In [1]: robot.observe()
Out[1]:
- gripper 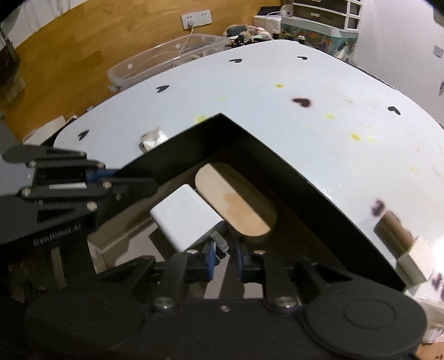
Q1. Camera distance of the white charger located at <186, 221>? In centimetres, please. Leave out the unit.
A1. 14.9

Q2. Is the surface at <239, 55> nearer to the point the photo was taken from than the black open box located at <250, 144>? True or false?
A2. False

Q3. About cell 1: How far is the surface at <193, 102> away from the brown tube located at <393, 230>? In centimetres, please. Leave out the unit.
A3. 33.4

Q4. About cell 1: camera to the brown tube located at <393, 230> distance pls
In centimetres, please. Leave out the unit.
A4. 15.1

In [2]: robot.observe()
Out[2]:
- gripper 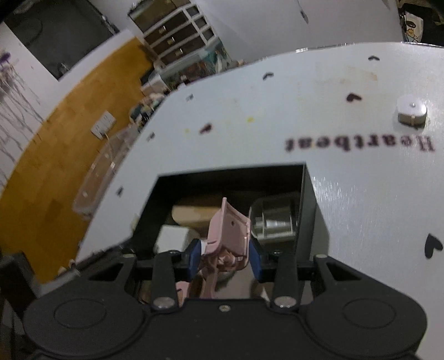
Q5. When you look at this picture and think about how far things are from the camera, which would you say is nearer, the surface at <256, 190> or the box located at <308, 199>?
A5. box located at <308, 199>

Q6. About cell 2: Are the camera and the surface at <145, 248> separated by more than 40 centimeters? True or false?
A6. False

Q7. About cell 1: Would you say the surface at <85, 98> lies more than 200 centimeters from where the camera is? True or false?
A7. False

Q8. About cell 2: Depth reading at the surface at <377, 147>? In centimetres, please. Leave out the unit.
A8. 20.8

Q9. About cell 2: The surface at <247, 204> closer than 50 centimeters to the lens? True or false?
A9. True

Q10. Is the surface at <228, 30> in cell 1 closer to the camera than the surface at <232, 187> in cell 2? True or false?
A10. False

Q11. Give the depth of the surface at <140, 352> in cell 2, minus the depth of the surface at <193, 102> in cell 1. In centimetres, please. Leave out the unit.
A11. -28.3

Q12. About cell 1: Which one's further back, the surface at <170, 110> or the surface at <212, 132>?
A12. surface at <170, 110>

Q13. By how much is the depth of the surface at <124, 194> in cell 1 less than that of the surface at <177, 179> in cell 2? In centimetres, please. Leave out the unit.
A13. 11.8

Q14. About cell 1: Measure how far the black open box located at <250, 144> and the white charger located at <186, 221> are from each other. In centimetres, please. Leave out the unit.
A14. 7.8

